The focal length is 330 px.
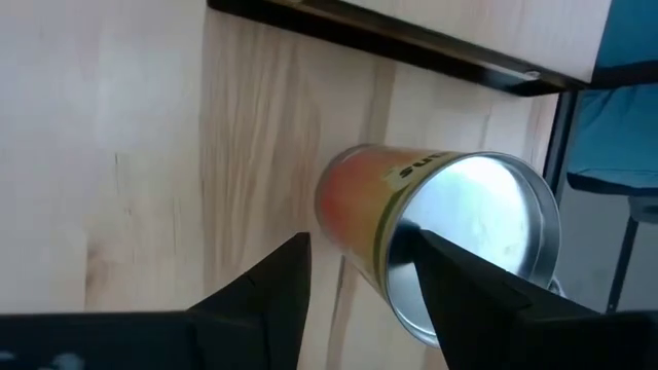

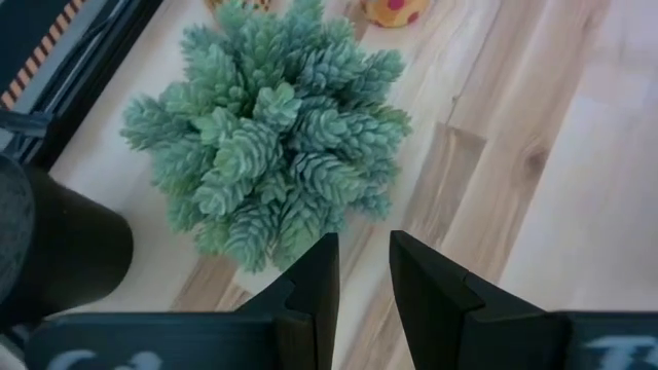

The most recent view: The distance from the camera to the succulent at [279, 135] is 15 centimeters.
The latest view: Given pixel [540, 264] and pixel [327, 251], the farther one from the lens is pixel [540, 264].
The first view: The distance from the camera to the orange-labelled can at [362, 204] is 12 centimeters.
